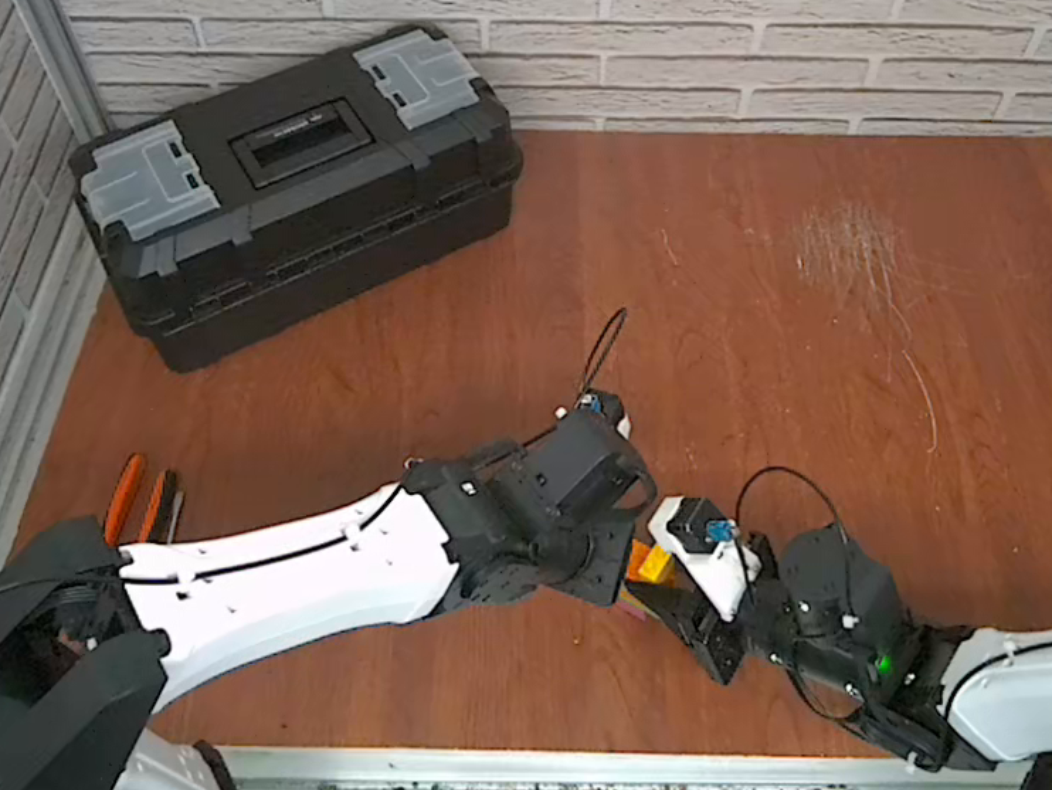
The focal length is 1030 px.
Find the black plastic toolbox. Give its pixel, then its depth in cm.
(234, 240), 92.6 cm
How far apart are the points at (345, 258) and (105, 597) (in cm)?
54.8
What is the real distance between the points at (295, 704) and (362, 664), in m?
0.060
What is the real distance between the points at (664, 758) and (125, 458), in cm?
54.5
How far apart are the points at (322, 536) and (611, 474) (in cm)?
19.7
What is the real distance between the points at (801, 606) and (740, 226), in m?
0.556
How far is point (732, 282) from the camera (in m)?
1.115
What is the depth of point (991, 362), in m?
1.048
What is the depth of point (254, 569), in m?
0.497
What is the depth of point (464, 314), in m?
1.079
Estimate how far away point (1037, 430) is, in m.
1.000
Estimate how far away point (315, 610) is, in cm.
50.9
